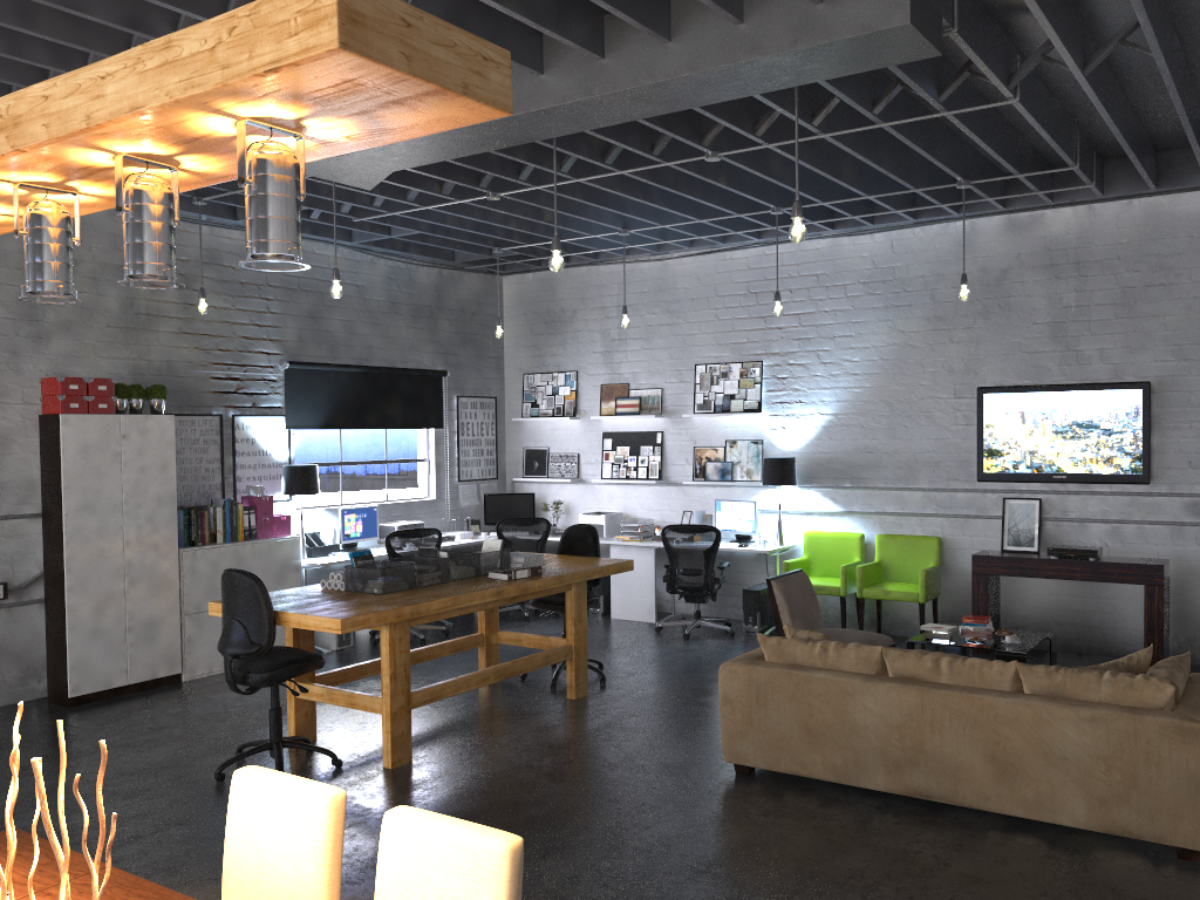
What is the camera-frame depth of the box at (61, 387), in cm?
733.0
